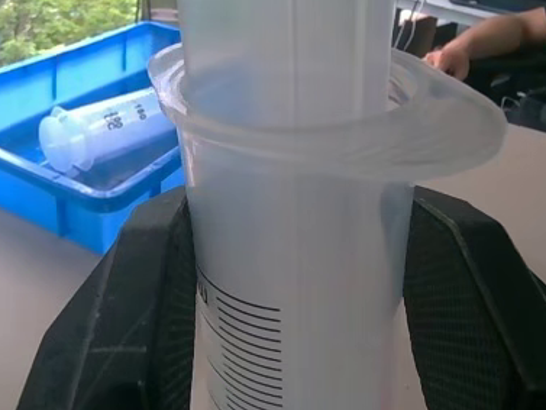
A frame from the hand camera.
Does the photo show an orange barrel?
No
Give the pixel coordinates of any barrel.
(293,199)
